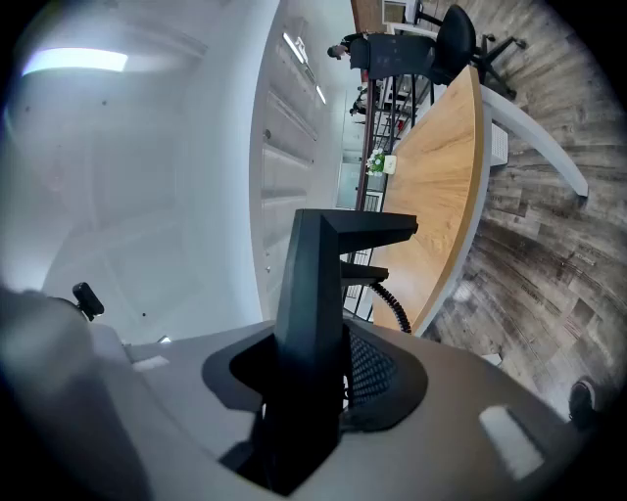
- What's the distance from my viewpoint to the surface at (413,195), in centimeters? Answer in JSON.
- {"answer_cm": 49.9}
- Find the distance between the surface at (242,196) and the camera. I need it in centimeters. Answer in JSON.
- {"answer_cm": 157.0}
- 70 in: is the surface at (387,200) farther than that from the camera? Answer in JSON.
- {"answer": false}
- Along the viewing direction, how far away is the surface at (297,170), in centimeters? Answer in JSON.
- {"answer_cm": 521.3}
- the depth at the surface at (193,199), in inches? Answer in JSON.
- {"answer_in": 68.0}
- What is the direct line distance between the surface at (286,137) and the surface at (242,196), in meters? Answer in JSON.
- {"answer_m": 3.718}
